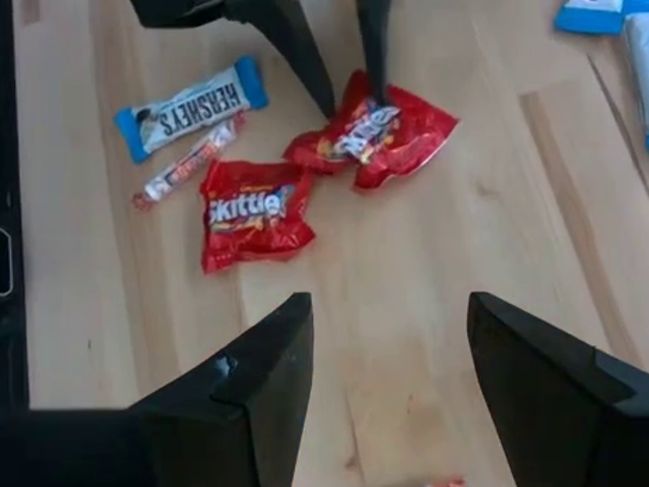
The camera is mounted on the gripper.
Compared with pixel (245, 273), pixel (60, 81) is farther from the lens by sixty-four millimetres.
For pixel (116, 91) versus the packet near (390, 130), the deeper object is pixel (116, 91).
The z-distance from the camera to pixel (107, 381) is two hundred seventy millimetres.
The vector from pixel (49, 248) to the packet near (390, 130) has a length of two hundred twenty-five millimetres.
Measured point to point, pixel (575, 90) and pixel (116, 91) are two hundred eighty-six millimetres apart.
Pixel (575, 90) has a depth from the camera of two hundred thirty-eight millimetres.
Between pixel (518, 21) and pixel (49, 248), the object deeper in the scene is pixel (49, 248).
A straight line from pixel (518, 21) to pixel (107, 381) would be three hundred fifteen millimetres long.
